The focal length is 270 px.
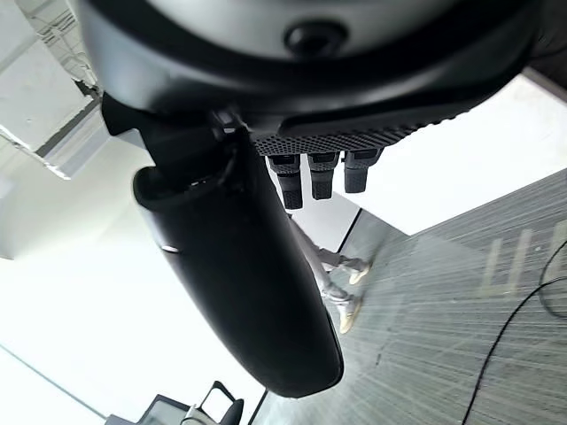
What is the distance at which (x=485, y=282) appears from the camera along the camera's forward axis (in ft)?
3.186

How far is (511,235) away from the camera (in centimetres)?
97.0

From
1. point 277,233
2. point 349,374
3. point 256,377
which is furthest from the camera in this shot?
point 349,374

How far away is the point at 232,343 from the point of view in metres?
0.067

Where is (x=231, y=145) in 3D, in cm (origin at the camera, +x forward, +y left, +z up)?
(5.6, 1.1, 1.6)

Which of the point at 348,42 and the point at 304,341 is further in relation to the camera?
the point at 304,341

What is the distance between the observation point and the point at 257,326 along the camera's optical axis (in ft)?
0.210

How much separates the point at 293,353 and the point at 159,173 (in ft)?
0.172

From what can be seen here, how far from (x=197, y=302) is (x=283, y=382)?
0.034 m

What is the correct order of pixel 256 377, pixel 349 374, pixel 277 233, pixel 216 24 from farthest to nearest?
pixel 349 374 > pixel 256 377 > pixel 277 233 > pixel 216 24

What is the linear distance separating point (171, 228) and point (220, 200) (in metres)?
0.011

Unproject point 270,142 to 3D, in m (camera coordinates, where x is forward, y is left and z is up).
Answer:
(0.079, 0.003, 0.024)

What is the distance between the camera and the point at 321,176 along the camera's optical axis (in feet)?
0.574

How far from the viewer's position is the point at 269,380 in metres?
0.074

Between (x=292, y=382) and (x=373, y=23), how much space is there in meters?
0.080

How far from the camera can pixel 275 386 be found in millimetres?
76

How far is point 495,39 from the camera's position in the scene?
0.145 feet

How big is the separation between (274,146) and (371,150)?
0.053 metres

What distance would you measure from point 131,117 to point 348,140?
0.059m

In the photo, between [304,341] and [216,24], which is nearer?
[216,24]

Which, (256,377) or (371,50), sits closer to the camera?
(371,50)

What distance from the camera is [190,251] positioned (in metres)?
0.056

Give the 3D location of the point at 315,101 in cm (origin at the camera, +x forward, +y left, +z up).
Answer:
(5.1, -0.6, 2.3)
